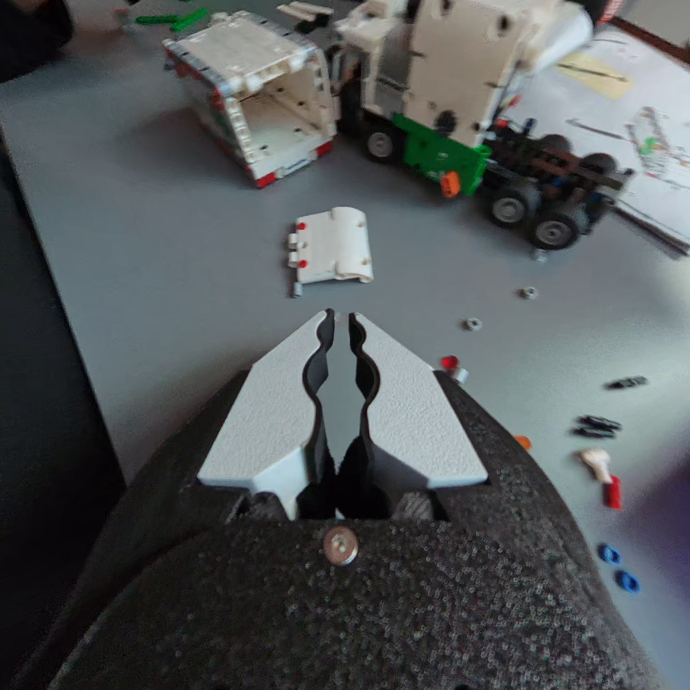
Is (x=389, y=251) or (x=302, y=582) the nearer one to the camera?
(x=302, y=582)

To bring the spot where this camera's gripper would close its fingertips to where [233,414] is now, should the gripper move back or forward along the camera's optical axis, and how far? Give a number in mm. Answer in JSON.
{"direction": "back", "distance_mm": 73}

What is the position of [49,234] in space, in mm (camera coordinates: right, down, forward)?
(-222, -83, 217)

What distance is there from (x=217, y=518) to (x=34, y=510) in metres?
0.17

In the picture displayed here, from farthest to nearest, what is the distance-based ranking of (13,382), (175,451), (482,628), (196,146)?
(196,146), (13,382), (175,451), (482,628)

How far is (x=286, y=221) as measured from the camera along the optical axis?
21.9cm

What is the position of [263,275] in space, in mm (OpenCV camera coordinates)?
(-57, -49, 202)

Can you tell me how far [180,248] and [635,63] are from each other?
0.43 m

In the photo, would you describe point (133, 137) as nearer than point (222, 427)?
No

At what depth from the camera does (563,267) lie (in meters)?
0.20

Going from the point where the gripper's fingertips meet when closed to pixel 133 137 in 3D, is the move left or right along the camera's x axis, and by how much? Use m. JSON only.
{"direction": "left", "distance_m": 0.186}

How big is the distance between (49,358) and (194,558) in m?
0.21

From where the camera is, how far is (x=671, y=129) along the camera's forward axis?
0.24 m

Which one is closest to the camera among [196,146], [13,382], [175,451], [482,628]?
[482,628]

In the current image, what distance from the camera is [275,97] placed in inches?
9.93

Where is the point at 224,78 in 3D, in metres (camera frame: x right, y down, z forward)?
(-0.074, -0.164, 0.178)

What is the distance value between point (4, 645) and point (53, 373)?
129mm

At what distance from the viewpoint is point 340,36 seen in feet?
0.60

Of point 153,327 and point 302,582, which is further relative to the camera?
point 153,327

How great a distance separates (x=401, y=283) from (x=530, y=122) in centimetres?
16.1

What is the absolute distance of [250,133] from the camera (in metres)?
0.23

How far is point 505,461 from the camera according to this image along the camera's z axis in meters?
0.07

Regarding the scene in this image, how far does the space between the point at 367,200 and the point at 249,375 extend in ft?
0.61

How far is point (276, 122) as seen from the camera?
24.0 cm

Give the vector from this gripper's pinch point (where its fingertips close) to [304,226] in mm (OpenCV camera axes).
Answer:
(-28, -69, 53)

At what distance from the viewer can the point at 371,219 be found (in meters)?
0.22

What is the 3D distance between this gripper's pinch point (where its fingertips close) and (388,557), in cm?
11.6
